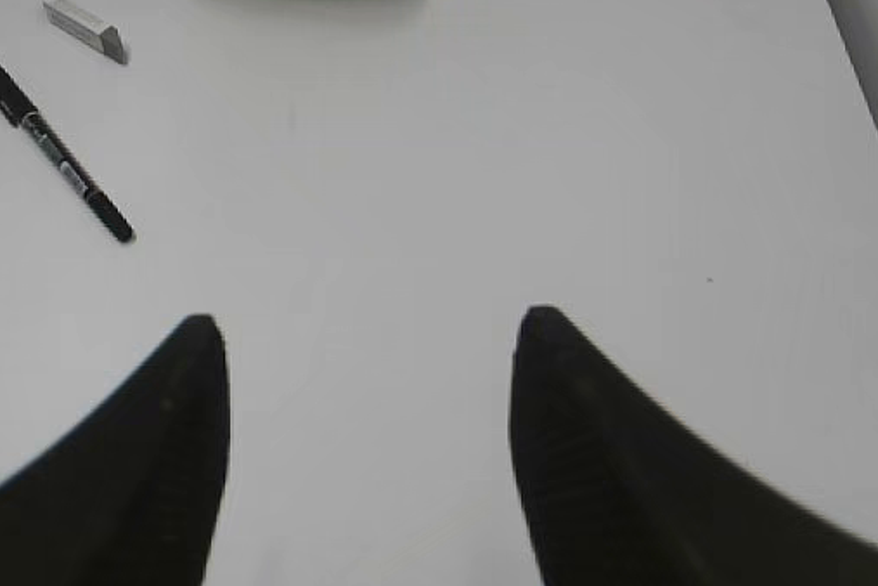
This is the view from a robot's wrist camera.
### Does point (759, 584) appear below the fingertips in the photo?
yes

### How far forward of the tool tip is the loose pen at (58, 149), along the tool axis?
29.0 centimetres

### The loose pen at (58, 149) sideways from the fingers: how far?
14.9 centimetres to the left

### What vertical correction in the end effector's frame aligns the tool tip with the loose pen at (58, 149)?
7.5 centimetres down

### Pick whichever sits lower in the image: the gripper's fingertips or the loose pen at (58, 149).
the gripper's fingertips

